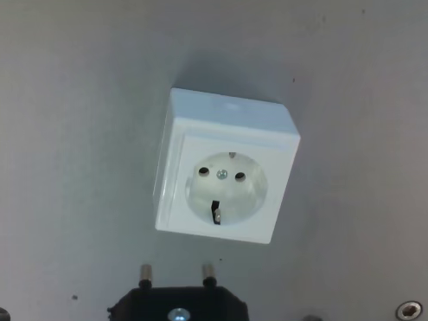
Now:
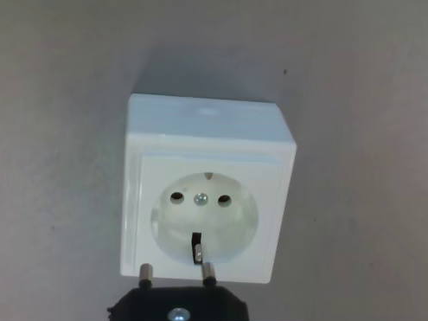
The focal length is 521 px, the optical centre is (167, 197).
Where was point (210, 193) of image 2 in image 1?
[229, 170]
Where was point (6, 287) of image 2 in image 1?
[49, 239]
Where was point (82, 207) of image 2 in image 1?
[120, 176]
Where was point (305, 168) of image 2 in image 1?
[302, 158]
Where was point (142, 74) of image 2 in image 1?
[180, 73]
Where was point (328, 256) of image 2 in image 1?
[314, 232]
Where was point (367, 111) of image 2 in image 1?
[355, 116]
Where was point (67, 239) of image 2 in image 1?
[105, 202]
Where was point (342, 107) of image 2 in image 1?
[335, 112]
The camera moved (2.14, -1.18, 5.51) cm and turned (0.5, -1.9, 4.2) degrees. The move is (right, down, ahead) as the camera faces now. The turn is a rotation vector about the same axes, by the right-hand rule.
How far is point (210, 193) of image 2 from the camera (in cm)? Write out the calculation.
In image 1: (229, 170)
Lens distortion: small
Without the rotation = (229, 170) rotated by (-0.5, 1.9, -4.2) degrees = (245, 169)
Shift in x = 245 - 210 = 35 px
Pixels from centre = 245 - 167 = 78 px
Depth = (focal length * move right - pixels from centre * move ahead) / shift = (521 * 2.14 - 78 * 5.51) / 35 = (1114.94 - 429.78) / 35 = 685.16 / 35 = 19.6 cm
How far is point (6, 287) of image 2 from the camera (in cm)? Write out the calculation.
In image 1: (49, 239)
Lens distortion: small
Without the rotation = (49, 239) rotated by (-0.5, 1.9, -4.2) degrees = (70, 251)
Shift in x = 70 - 6 = 64 px
Pixels from centre = 70 - 167 = -97 px
Depth = (focal length * move right - pixels from centre * move ahead) / shift = (521 * 2.14 - (-97) * 5.51) / 64 = (1114.94 - (-534.47)) / 64 = 1649.41 / 64 = 25.8 cm
